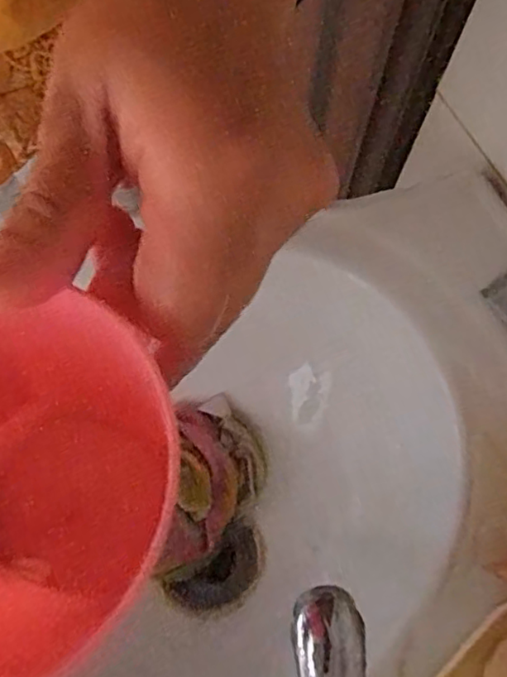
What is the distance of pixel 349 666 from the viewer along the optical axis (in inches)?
9.49

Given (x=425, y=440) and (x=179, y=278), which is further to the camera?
(x=425, y=440)

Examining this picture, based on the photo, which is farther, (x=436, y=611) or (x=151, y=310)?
(x=436, y=611)

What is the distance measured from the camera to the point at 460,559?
35.2 centimetres

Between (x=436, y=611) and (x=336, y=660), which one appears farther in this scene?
(x=436, y=611)

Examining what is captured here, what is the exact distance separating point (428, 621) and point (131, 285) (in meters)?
0.297

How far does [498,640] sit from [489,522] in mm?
60

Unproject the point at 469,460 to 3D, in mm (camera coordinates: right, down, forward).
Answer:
(133, 74, 369)

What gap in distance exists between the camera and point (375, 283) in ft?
1.350

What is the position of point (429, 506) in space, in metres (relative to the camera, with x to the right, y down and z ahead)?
(0.109, 0.102, 0.373)

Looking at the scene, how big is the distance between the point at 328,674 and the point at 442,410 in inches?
7.43

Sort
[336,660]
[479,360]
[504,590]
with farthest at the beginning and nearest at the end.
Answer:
1. [479,360]
2. [504,590]
3. [336,660]

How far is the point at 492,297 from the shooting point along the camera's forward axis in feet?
1.271

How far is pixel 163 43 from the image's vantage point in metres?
0.128

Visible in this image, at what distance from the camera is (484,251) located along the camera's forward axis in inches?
15.71

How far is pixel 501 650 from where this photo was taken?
32.1 centimetres

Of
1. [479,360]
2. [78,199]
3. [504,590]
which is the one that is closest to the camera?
[78,199]

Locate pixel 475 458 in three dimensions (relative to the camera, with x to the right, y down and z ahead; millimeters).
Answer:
(137, 73, 369)

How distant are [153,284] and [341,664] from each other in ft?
0.603

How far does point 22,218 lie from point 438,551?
0.322 meters

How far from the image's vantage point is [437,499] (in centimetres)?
37.1

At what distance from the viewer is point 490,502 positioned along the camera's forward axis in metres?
0.358

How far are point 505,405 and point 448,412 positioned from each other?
0.035 metres
